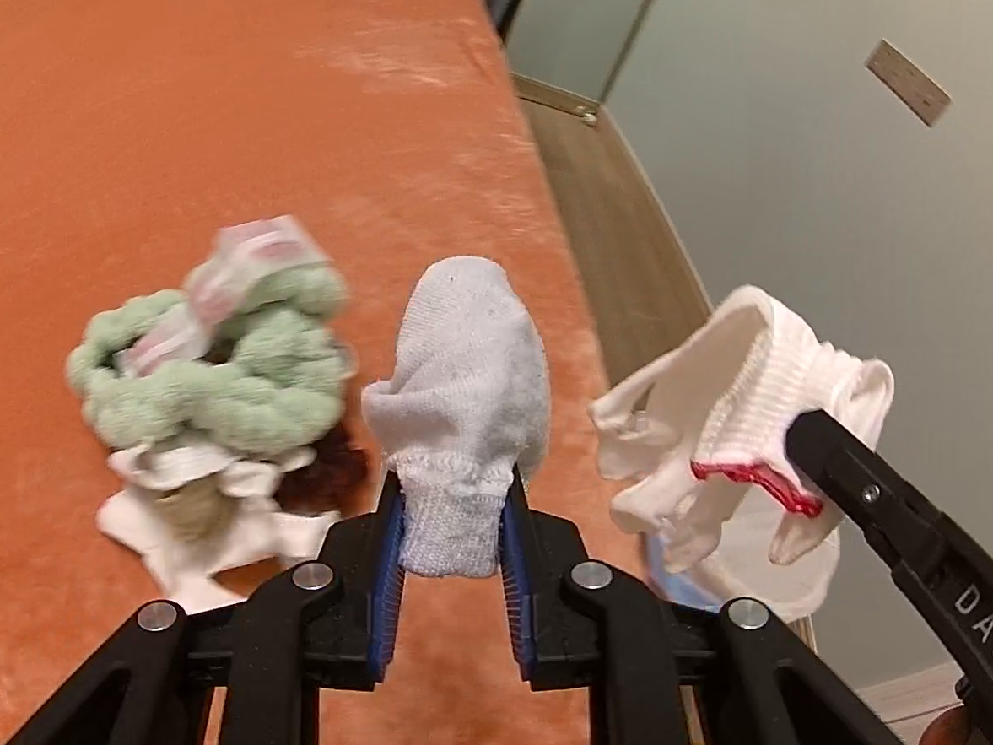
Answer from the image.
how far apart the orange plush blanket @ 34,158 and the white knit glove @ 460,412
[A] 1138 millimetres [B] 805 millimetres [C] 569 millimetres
C
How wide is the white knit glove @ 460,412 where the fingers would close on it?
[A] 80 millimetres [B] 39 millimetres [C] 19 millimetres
B
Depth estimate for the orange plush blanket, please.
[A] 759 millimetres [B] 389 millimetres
B
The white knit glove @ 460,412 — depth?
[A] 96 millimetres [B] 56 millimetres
A
